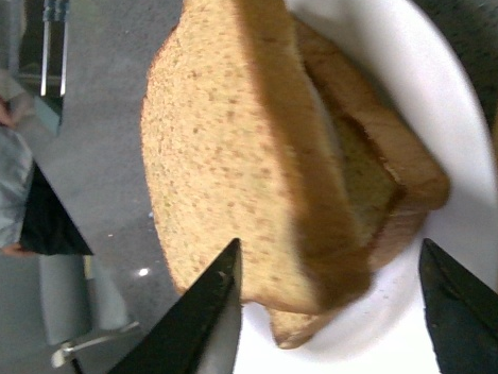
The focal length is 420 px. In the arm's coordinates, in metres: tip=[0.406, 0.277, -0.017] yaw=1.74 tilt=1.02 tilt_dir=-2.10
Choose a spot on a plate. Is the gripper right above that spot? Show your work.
Plate: at (373, 356)
Spot straight below the gripper: (320, 249)
Gap right in the picture ≈ -0.023 m, after correcting for the viewing angle (in raw pixels, the point is right of the landing spot)
Gap up in the picture ≈ -0.044 m
Picture right, in the arm's axes = (cos(yaw), sin(yaw)) = (cos(1.74), sin(1.74)) = (-0.168, 0.986)
Picture up, in the arm's axes = (-sin(yaw), cos(yaw)) = (-0.986, -0.168)
Move = gap right * picture right + gap up * picture up = -0.023 * (-0.168, 0.986) + (-0.044) * (-0.986, -0.168) = (0.047, -0.015) m
Goal = tip + move = (0.406, 0.277) + (0.047, -0.015) = (0.453, 0.262) m
Length of the move = sqrt(0.047^2 + (-0.015)^2) = 0.049 m
Lined up (within 0.02 m)? 0.049 >= 0.02, so no
